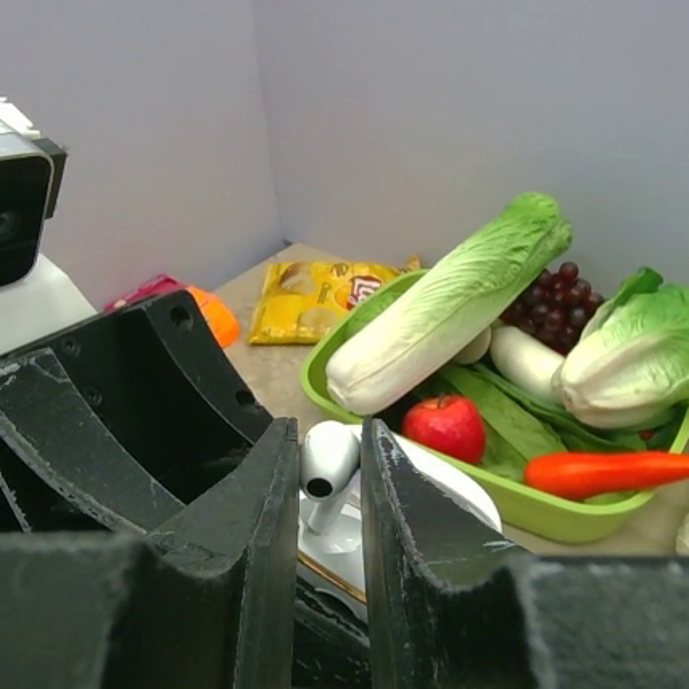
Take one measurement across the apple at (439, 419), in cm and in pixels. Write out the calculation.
Real size ≈ 7.4 cm
Endpoints: (410, 408), (486, 438)
Size in pixels = √((486 - 410)² + (438 - 408)²) = 82 px
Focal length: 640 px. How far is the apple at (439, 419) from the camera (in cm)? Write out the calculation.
Depth = focal length × real size / size in pixels = 640 × 7.4 / 82 = 57.8 cm
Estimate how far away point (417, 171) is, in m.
0.794
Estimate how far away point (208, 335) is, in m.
0.196
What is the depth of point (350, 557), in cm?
16.7
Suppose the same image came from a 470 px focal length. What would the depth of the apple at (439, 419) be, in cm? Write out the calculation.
Depth = focal length × real size / size in pixels = 470 × 7.4 / 82 = 42.4 cm
